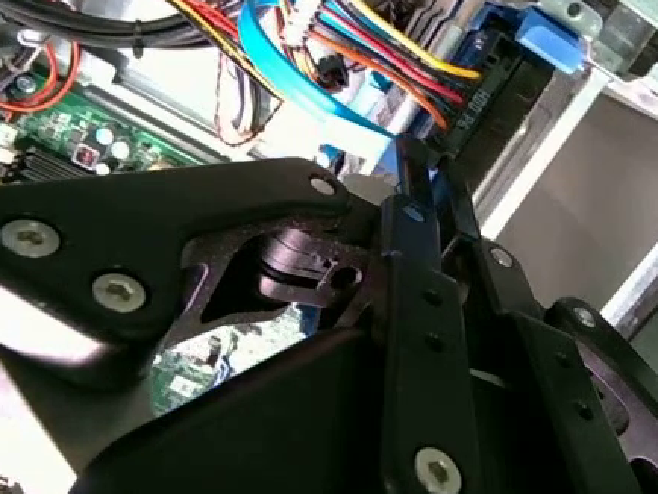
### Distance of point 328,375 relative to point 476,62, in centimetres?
Approximately 10.4 cm.

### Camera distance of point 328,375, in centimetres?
8.2 cm.

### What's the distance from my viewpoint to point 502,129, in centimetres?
Point 502,129 sits about 15.9 cm away.

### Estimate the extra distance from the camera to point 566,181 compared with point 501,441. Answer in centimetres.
It's 18.6 cm farther away.

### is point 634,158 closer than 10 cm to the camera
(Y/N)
N

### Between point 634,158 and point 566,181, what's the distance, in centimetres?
Approximately 5.3 cm.

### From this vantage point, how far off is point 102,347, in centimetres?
Estimated at 6.8 cm.

